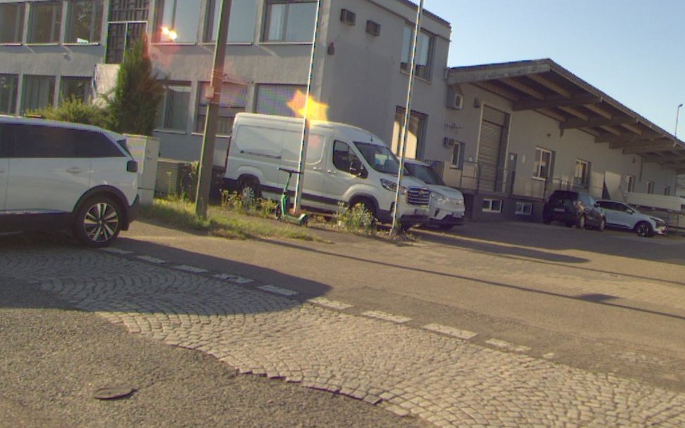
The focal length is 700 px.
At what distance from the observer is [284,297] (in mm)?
8083

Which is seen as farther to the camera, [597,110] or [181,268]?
[597,110]

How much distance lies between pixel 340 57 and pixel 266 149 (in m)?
5.70

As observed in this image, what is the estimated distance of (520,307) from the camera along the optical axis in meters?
8.44

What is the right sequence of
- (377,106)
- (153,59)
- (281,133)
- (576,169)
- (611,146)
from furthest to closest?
(611,146), (576,169), (153,59), (377,106), (281,133)

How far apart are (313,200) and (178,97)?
38.2 feet

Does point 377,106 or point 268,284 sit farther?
point 377,106

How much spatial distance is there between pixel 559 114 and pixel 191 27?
2077cm

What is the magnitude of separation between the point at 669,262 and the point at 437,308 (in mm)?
11320

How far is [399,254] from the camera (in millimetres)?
13299

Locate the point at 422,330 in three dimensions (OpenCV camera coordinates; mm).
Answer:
(795, 1111, 6887)

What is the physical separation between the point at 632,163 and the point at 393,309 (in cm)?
5192

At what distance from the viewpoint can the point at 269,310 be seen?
745 cm

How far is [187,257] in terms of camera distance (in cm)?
1005

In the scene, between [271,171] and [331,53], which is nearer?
[271,171]

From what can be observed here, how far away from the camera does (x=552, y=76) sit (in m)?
28.7

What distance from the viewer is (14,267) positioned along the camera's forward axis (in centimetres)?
847

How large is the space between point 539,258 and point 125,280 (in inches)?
371

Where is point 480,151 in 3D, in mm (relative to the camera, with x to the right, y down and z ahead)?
(6613, -2857, 32865)

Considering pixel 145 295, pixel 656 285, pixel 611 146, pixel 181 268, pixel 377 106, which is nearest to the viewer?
pixel 145 295

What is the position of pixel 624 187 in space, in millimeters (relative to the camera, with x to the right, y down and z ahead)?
(22158, -2000, 53056)

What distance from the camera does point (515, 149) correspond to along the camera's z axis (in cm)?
3526

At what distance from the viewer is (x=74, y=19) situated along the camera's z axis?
102 ft
